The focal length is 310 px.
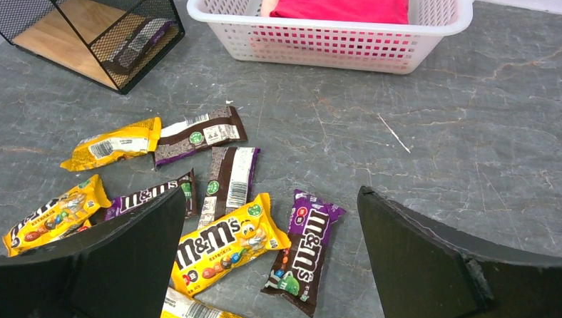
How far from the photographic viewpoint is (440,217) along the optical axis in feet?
1.107

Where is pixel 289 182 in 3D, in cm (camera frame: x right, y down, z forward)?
(1.0, 2.8, 37.3)

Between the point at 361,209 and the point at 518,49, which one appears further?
the point at 518,49

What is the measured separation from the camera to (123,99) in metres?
0.470

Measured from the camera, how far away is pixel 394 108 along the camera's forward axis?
41.5cm

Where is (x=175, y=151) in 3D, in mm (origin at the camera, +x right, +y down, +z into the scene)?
(-135, -10, 391)

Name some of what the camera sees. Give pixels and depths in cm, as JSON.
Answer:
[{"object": "yellow bag", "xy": [227, 247], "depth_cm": 31.1}, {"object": "purple bag", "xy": [306, 249], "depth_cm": 30.3}]

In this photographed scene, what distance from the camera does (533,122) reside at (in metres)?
0.387

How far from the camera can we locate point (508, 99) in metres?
0.408

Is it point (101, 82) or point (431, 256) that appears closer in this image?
point (431, 256)

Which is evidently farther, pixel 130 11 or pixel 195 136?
pixel 130 11

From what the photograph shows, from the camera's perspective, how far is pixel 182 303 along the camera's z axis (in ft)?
0.971

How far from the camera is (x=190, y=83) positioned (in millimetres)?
474

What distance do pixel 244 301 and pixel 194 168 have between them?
173mm

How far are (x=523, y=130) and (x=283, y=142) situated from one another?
295 millimetres

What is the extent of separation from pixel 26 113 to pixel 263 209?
0.431 m

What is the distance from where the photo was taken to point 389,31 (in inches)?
13.39

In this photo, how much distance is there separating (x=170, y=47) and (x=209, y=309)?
0.418 meters
